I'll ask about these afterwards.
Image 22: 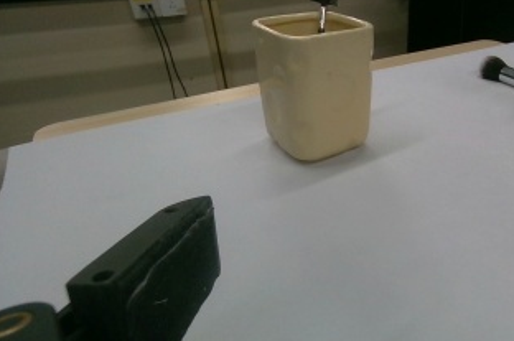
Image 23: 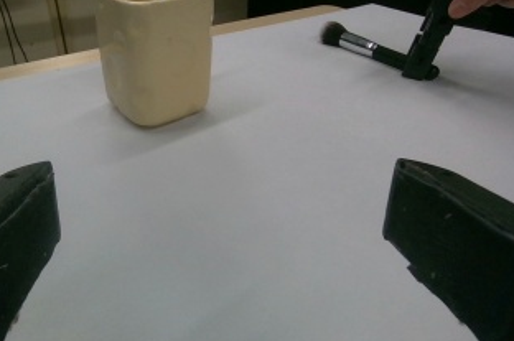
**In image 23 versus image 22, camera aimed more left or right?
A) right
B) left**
A

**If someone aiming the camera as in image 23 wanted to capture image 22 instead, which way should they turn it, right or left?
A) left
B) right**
A

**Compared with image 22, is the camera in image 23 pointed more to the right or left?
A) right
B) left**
A

